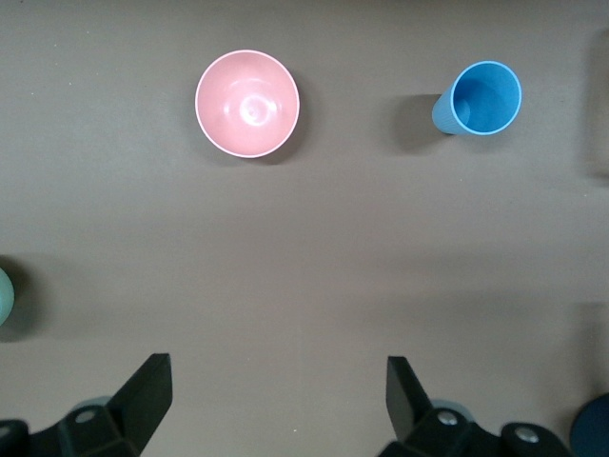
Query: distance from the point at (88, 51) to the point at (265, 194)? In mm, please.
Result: about 323mm
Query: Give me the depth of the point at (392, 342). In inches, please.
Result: about 22.8in
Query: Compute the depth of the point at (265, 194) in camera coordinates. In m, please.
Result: about 0.547m
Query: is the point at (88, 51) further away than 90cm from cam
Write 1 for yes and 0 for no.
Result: 0
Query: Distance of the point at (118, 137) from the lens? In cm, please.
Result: about 53.6cm
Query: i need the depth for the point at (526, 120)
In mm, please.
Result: about 532mm
